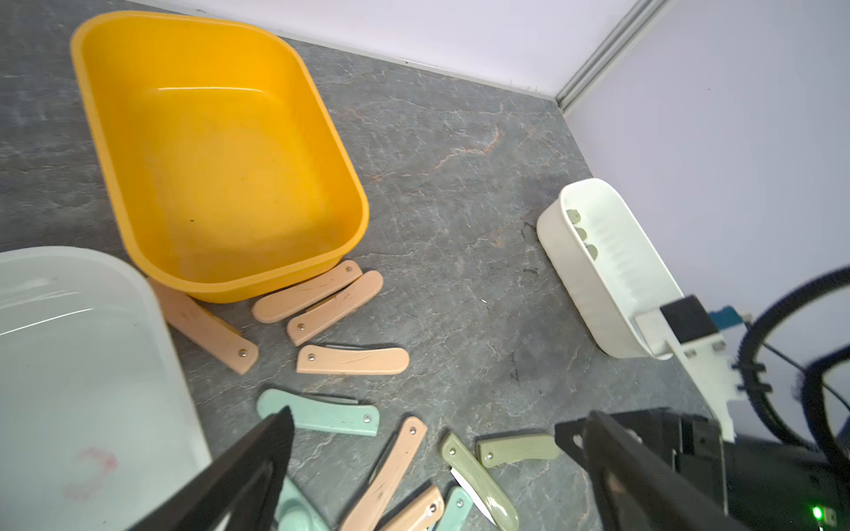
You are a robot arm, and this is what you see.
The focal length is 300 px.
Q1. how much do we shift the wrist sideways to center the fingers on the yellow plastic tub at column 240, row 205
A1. Left 7.1 inches

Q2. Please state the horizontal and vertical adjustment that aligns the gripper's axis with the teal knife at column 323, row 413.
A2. Left 3.4 inches, then down 5.0 inches

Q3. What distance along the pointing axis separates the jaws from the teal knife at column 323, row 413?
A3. 4.1 inches

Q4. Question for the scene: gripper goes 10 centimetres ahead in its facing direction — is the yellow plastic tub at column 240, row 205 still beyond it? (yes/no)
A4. Yes

